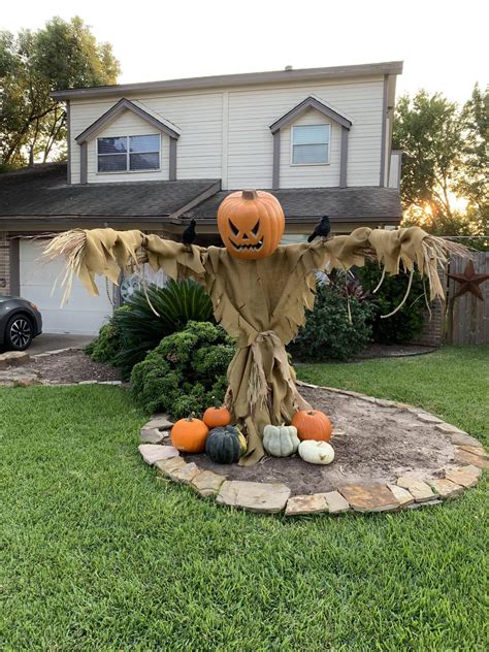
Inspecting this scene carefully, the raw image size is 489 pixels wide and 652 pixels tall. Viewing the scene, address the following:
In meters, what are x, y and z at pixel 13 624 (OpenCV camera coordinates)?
(-0.92, 1.19, 1.88)

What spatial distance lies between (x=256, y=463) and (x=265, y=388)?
550 mm

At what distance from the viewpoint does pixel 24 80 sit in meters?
19.2

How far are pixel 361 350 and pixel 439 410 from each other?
343 centimetres

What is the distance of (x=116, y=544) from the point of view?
7.83 feet

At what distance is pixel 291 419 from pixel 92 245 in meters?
2.06

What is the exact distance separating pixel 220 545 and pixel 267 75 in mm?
11415

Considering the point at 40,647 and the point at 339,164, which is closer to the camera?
the point at 40,647

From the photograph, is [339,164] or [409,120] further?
[409,120]

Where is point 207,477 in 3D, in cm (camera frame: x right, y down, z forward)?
(-24, 99, 310)

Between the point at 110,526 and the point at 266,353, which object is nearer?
the point at 110,526

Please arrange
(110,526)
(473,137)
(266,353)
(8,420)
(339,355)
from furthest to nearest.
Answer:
(473,137), (339,355), (8,420), (266,353), (110,526)

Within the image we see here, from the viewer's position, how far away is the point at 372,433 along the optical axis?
13.2 feet

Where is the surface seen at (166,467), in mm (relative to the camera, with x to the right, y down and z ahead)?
(-538, 980, 3260)

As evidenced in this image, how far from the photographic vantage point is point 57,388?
18.1 ft

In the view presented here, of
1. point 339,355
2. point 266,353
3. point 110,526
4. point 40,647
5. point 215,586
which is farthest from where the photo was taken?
point 339,355

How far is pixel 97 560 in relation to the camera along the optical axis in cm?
225

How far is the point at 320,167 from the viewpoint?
37.1 feet

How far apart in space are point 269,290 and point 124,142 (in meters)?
10.6

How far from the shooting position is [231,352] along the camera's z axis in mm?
4801

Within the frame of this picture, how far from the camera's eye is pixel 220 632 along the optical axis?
1.83 meters

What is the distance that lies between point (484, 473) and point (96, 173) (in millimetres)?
12299

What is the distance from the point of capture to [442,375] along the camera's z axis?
21.5 feet
